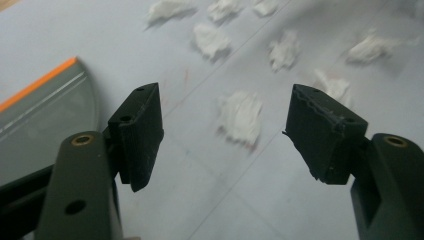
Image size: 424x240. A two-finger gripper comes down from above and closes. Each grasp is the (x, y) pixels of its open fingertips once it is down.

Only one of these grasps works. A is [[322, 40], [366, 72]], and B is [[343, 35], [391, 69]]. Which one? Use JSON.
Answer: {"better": "B", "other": "slips"}

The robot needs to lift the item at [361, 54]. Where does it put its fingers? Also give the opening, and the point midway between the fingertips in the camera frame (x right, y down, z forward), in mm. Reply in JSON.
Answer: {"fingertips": [[351, 39], [384, 64]], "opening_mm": 43, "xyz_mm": [165, -72, 227]}

